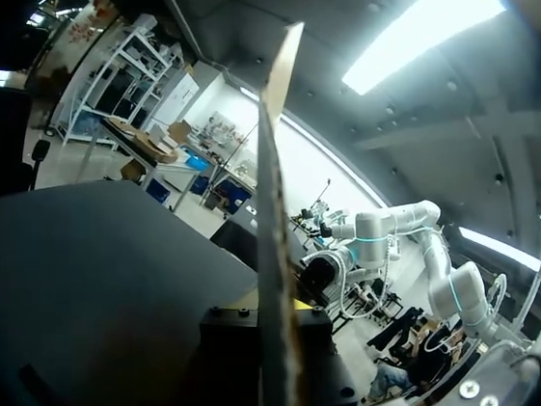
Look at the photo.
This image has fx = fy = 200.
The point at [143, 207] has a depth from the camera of 56.5 centimeters.
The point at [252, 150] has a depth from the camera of 461.6 centimeters.
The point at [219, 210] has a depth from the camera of 393.3 centimeters.
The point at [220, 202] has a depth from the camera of 376.3 centimeters.
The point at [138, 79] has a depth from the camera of 224.6 centimeters.
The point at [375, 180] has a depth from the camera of 457.0 centimeters.
